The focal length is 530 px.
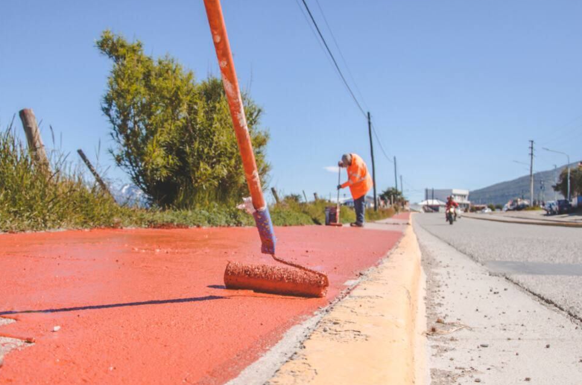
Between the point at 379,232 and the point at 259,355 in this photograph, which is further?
the point at 379,232

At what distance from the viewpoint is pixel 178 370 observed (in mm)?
1421

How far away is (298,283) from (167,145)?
9200 millimetres

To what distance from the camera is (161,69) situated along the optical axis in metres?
11.8

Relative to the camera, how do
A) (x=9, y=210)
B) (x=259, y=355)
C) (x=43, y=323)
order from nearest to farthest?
(x=259, y=355) → (x=43, y=323) → (x=9, y=210)

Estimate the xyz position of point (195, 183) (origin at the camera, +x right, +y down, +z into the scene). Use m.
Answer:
(-2.04, -0.20, 11.49)

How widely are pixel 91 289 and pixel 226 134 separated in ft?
30.8

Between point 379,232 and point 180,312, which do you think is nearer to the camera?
point 180,312

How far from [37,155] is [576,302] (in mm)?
6896

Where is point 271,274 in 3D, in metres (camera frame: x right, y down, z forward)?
(-0.11, 0.45, 2.88)

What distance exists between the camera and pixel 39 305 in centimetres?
224

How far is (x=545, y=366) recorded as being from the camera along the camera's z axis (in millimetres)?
2127

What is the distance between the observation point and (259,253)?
492cm

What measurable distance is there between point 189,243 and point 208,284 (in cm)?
285

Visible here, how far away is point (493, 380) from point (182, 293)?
154 cm

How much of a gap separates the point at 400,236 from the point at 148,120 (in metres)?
5.60

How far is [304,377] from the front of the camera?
1.31 m

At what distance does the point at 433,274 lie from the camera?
17.4ft

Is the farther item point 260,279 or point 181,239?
point 181,239

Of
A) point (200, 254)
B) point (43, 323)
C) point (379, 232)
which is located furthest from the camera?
point (379, 232)

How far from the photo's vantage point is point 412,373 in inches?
66.3

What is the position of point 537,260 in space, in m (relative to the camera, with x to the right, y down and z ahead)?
(3.02, 0.83, 6.34)

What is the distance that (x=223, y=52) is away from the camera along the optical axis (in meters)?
2.23
